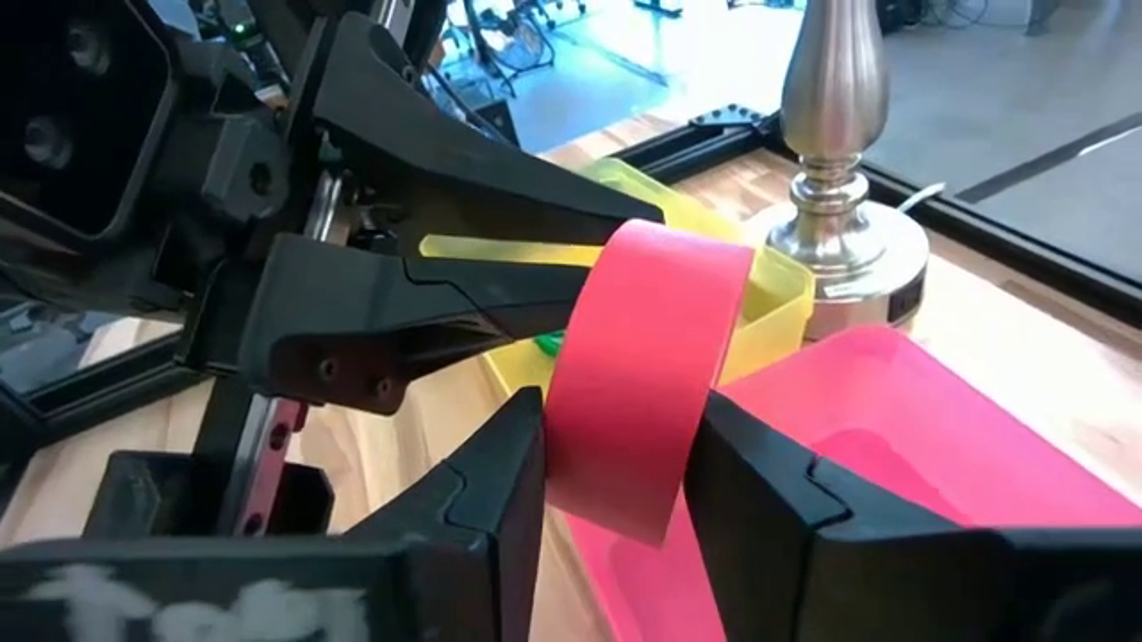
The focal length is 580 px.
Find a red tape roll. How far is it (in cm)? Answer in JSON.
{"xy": [646, 378], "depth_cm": 8.6}
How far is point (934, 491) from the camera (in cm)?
28.1
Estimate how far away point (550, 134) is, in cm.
264.2
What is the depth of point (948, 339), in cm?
35.0
